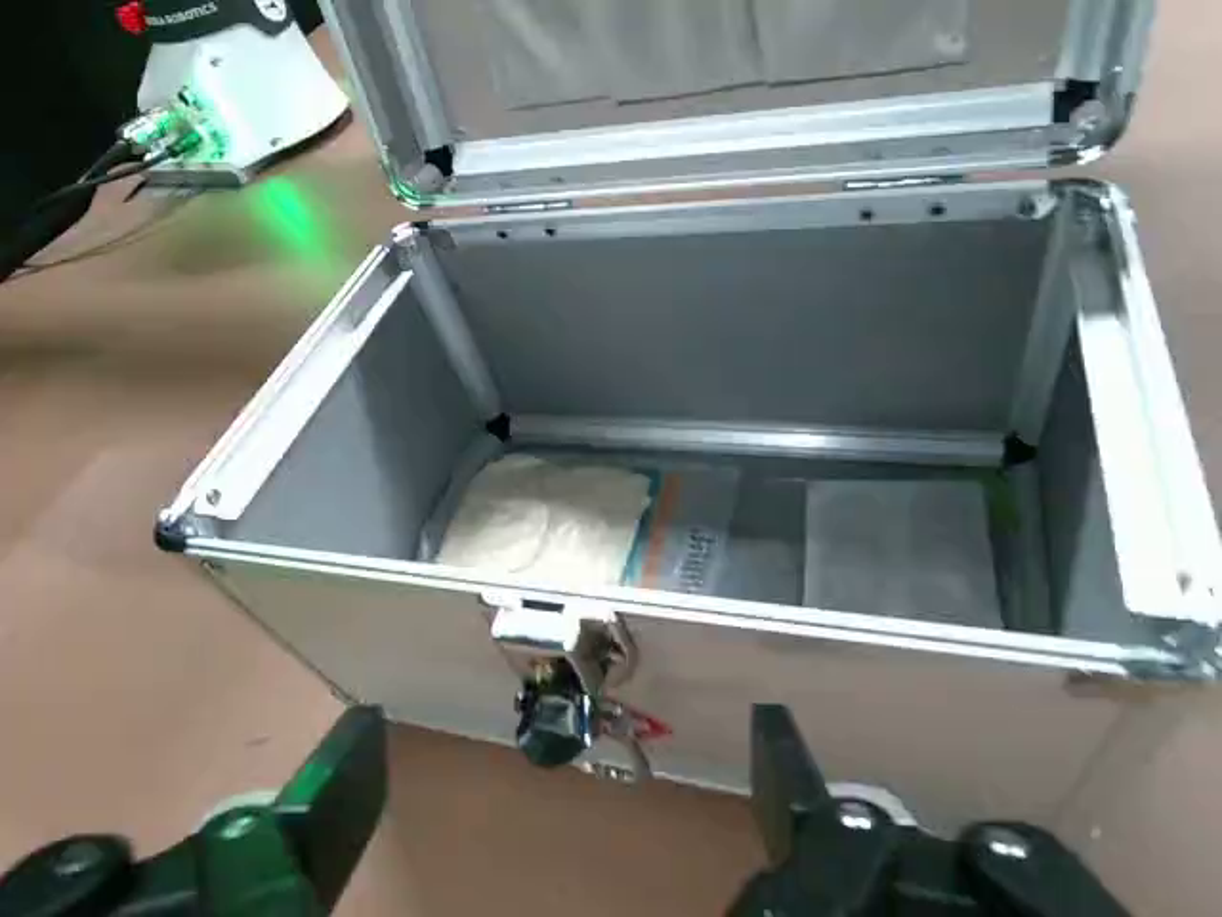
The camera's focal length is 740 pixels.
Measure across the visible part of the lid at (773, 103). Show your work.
Real size: about 25.4 cm
Endpoints: (356, 103), (1131, 103)
Size in the image = 1131 - 356 = 775 px
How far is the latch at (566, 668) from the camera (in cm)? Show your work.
Real size: about 3.5 cm
Endpoints: (559, 605), (577, 760)
Size in the image = sqrt((577 - 559)^2 + (760 - 605)^2) = 156 px
Distance = focal length * real size / size in the image = 740 * 3.5 / 156 = 16.6 cm
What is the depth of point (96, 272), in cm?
64.5
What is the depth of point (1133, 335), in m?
0.176
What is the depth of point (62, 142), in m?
0.695
